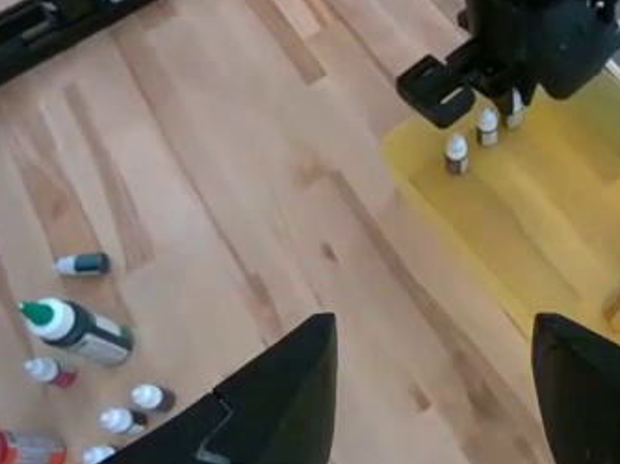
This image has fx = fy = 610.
**What depth would a depth sensor at the camera report for the translucent yellow tray at (572, 201), in cm? Number only.**
51.4

**Lateral shift needed to align the end effector with the white cap at (457, 143), in cm? Number only. Count right as positive.**
4.5

**Find the left/right offset of the translucent yellow tray at (572, 201) relative to the tips of the gripper. Report lengths in cm. Number only. Positive means right.**
14.3

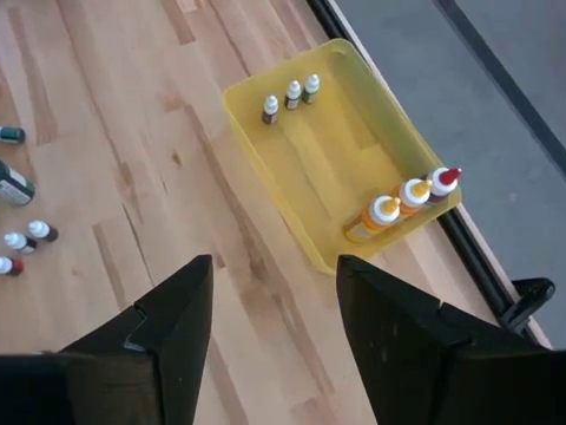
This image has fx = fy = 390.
**What depth would a depth sensor at the camera report for the translucent yellow tray at (341, 148), in cm? Number only.**
51.6

**Lateral shift needed to align the end effector with the translucent yellow tray at (341, 148), in cm? Number only. Use signs: + is right.**
11.5

**Find the left/right offset of the white cap at (1, 263) relative to the tips of the gripper. Report lengths in cm. Number only. Use signs: + is right.**
-27.7

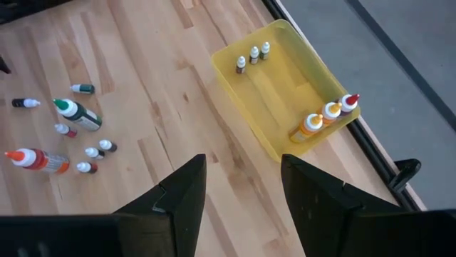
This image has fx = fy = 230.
**What depth would a depth sensor at the camera report for the white cap at (241, 61), in cm? Number only.**
48.1

**Lateral shift needed to align the end effector with the green-labelled bottle at (70, 108), in cm? Number only. Count right as positive.**
-27.7

**Find the left/right offset of the translucent yellow tray at (286, 86) relative to the tips of the gripper. Report lengths in cm. Number only. Positive means right.**
11.9

